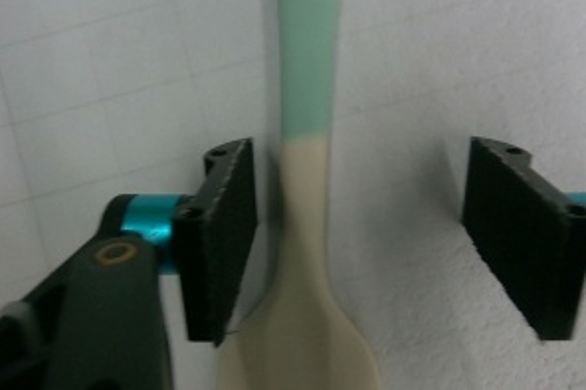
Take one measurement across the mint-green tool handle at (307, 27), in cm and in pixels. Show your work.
True size ≈ 1.4 cm
Endpoints: (280, 27), (337, 27)
Size in pixels = 337 − 280 = 57 px
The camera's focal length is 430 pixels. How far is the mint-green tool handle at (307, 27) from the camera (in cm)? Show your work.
Depth = focal length × true size / size in pixels = 430 × 1.4 / 57 = 10.6 cm
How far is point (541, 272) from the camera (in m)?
0.066
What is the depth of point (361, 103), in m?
0.105
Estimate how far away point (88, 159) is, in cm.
10.8
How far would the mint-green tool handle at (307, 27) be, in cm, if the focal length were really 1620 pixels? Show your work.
Depth = focal length × true size / size in pixels = 1620 × 1.4 / 57 = 39.8 cm
